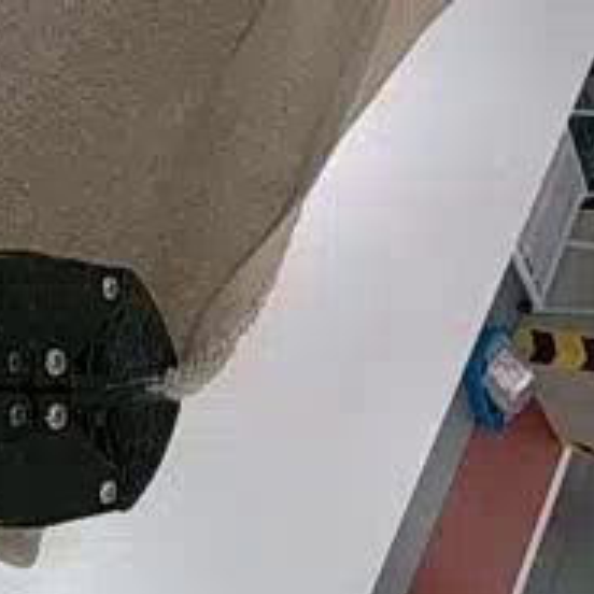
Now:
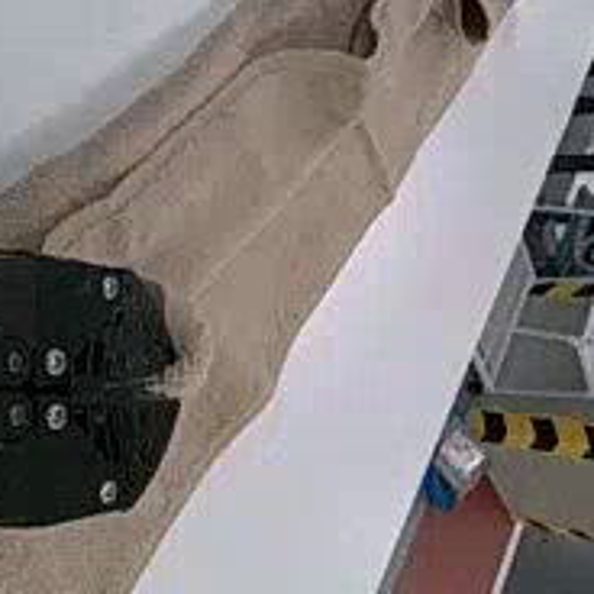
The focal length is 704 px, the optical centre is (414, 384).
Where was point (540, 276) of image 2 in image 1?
[593, 189]
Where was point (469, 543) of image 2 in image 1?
[517, 467]
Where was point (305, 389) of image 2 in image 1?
[332, 241]
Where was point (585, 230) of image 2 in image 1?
out of view
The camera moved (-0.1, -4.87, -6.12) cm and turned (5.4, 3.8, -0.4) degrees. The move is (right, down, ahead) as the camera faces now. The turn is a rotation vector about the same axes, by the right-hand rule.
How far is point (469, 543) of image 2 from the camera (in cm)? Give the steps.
Match in image 1: (517, 467)
Lens distortion: small
Without the rotation = (517, 467) rotated by (-5.4, -3.8, 0.4) degrees = (470, 535)
Shift in y = 535 - 543 = -8 px, too small to triangulate
Depth ~ 277.0 cm
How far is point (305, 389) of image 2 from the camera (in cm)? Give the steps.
Match in image 1: (332, 241)
Lens distortion: small
Without the rotation = (332, 241) rotated by (-5.4, -3.8, 0.4) degrees = (287, 307)
Shift in y = 307 - 389 = -82 px
Pixels from centre = 307 - 384 = -77 px
Depth = (focal length * move down - pixels from centre * move ahead) / shift = (704 * (-4.87) - (-77) * (-6.12)) / (-82) = (-3428.48 - 471.24) / (-82) = -3899.72 / (-82) = 47.6 cm
